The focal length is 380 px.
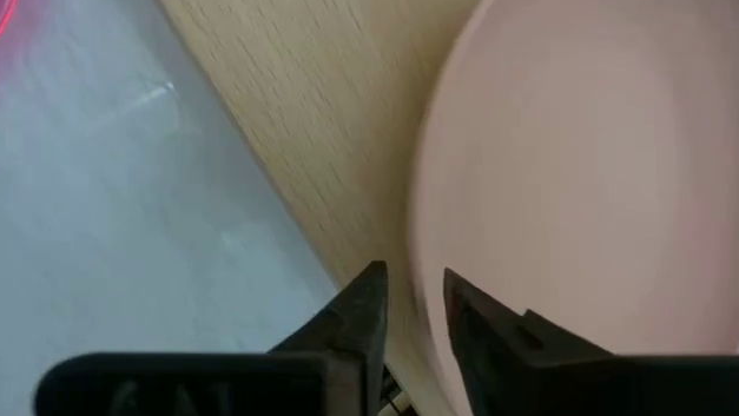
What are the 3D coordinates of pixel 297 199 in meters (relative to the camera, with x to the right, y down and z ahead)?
(-0.020, -0.002, 0.109)

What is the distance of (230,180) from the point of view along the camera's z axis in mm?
238

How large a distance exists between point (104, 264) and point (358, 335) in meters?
0.21

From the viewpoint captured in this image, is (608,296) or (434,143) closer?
(434,143)

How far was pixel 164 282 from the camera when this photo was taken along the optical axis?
0.752 ft

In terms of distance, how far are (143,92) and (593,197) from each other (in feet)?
0.77

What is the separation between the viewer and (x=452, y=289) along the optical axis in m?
0.09

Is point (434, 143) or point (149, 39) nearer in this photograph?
point (434, 143)

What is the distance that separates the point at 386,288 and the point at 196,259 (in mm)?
182

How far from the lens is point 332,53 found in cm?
10.8

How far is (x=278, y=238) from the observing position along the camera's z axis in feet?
0.83

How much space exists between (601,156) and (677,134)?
0.04 m

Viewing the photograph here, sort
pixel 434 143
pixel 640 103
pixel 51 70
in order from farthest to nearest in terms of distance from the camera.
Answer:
pixel 51 70 → pixel 640 103 → pixel 434 143

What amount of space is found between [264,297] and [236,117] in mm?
177

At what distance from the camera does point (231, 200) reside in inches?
9.44

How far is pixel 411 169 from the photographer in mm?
118

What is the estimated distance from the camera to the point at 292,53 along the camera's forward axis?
4.10 inches

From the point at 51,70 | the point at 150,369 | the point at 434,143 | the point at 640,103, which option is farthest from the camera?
the point at 51,70

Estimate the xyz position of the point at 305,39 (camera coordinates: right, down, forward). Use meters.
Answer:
(-0.017, -0.046, 0.105)

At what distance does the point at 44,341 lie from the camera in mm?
209

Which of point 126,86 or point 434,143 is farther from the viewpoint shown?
point 126,86

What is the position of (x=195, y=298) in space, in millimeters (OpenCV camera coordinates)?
(-108, 56, 237)

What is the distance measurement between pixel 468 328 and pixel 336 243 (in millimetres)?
47
